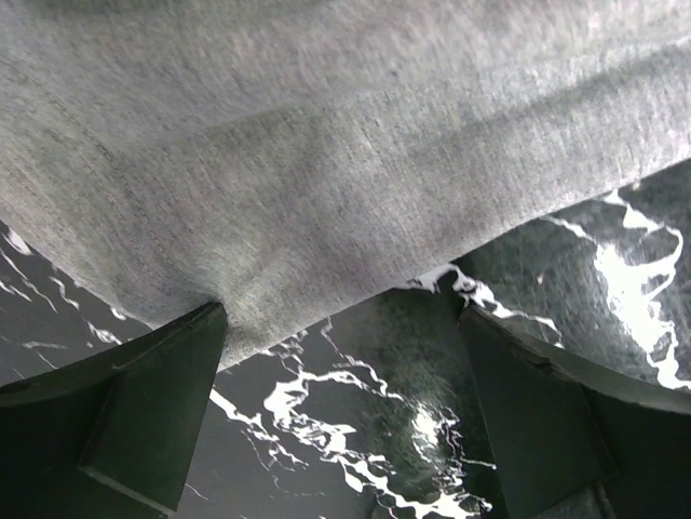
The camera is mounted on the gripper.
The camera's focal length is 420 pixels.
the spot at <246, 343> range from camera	15.4cm.
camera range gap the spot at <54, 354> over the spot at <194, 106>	5.4cm.
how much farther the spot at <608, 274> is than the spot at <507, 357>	3.0cm.
